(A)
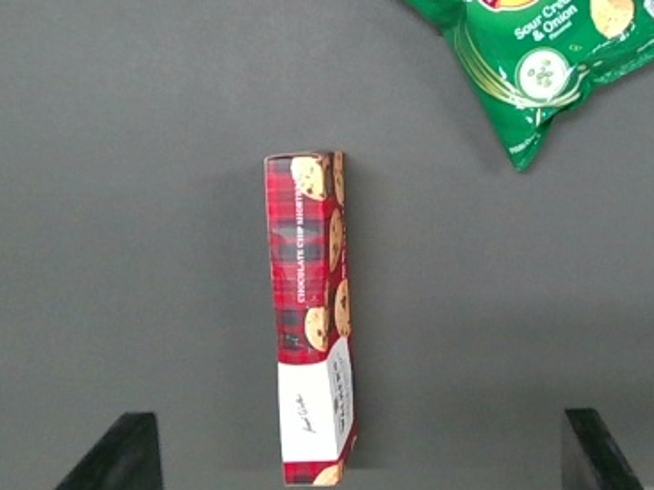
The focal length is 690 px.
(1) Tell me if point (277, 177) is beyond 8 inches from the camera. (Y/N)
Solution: Y
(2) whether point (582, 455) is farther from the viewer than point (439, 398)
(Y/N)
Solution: N
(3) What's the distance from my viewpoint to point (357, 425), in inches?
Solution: 23.1
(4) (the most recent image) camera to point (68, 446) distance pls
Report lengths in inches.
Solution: 24.4
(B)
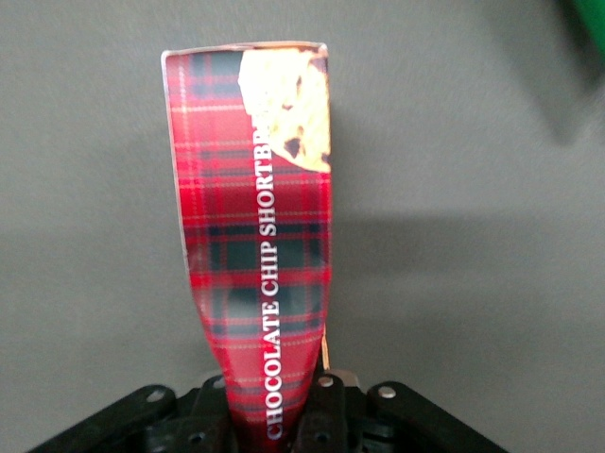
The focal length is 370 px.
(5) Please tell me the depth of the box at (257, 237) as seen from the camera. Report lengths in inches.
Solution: 3.5
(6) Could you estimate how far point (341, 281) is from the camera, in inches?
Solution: 7.6
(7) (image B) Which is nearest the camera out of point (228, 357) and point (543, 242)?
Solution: point (228, 357)
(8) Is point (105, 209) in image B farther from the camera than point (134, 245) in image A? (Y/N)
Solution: N
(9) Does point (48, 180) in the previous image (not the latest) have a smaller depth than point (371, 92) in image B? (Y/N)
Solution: N
